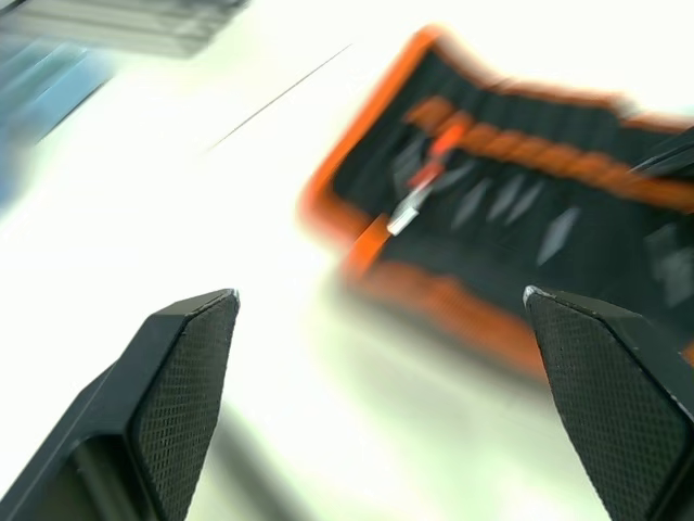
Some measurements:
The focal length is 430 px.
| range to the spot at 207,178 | 25 cm. |
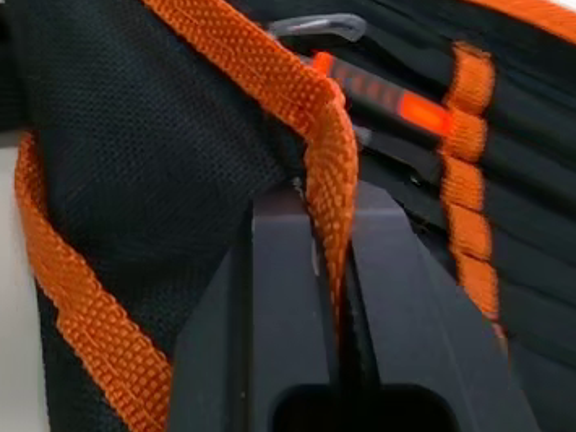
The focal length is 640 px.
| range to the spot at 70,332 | 10 cm. |
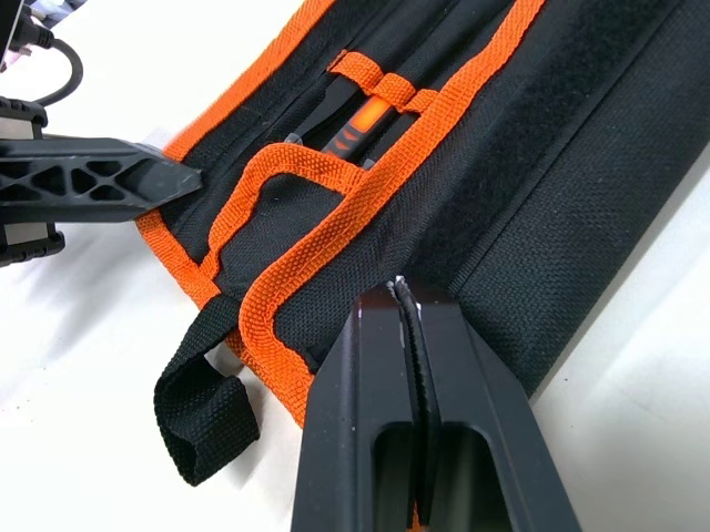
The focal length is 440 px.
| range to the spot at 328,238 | 12 cm. |
